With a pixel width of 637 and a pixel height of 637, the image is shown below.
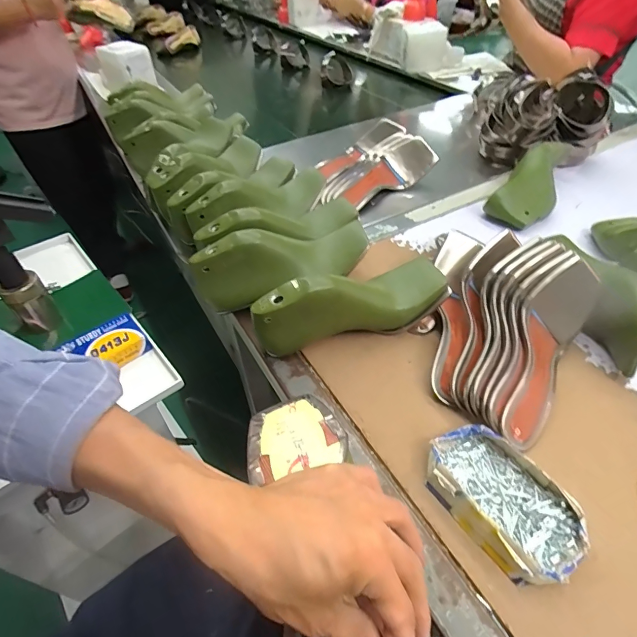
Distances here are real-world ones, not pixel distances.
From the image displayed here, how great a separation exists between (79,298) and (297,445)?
592 mm

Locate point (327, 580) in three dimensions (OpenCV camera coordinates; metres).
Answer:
(0.005, 0.134, 0.203)

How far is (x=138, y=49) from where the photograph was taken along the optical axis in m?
1.03

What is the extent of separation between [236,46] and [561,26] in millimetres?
1264

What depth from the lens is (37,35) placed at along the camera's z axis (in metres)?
1.01

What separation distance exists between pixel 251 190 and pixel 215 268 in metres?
0.17

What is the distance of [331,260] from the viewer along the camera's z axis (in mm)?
532

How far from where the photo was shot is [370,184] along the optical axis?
71.7cm

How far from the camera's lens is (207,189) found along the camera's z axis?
1.915 feet

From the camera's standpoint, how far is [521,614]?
0.30m

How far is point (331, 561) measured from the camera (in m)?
0.20

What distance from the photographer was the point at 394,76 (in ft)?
4.91

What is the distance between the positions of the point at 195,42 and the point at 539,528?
189.2cm

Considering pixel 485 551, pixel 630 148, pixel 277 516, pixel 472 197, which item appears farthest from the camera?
pixel 630 148

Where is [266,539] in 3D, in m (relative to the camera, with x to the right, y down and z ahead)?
(-0.027, 0.116, 0.207)

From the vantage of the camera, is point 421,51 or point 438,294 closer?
point 438,294

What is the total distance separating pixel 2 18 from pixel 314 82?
38.10 inches

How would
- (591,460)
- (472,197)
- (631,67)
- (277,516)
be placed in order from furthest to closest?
(631,67) → (472,197) → (591,460) → (277,516)

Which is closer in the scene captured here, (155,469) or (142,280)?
(155,469)

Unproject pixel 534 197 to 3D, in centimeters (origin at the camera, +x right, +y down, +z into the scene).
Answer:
(35.7, -20.0, 65.3)

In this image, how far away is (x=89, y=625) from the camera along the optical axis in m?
0.45

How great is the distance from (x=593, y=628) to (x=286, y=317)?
355 mm

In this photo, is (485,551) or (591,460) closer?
(485,551)
